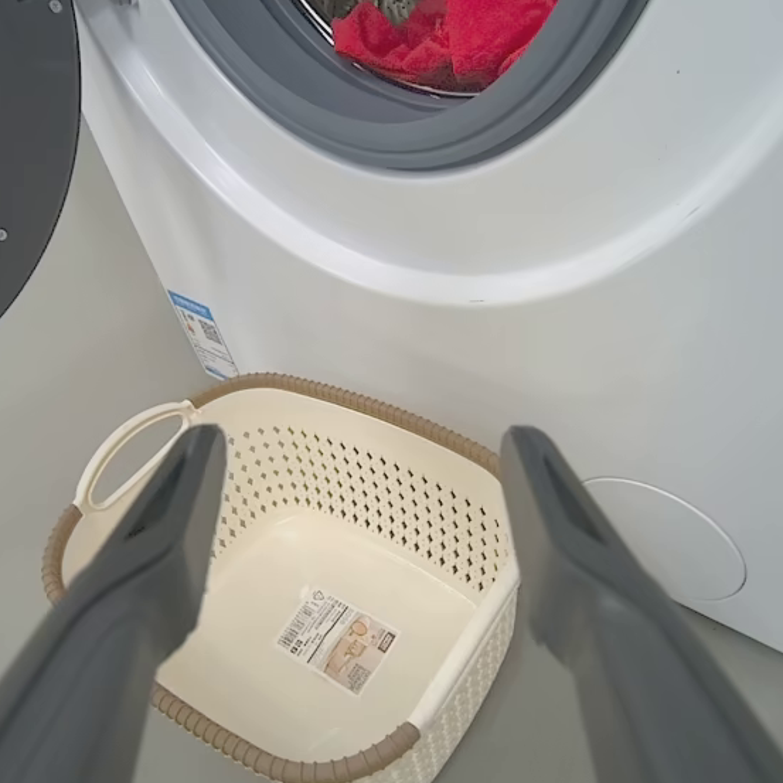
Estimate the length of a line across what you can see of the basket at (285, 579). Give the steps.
True size ~ 22.1 cm
Endpoints: (204, 740), (377, 402)
Size in the image = sqrt((377 - 204)**2 + (740 - 402)**2) = 380 px
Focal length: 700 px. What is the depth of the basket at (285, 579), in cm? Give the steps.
Distance = focal length * true size / size in the image = 700 * 22.1 / 380 = 40.7 cm
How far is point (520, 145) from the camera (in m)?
0.326
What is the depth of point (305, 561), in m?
0.530
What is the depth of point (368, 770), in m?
0.285
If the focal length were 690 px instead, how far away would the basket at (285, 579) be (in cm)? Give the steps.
Distance = focal length * true size / size in the image = 690 * 22.1 / 380 = 40.1 cm
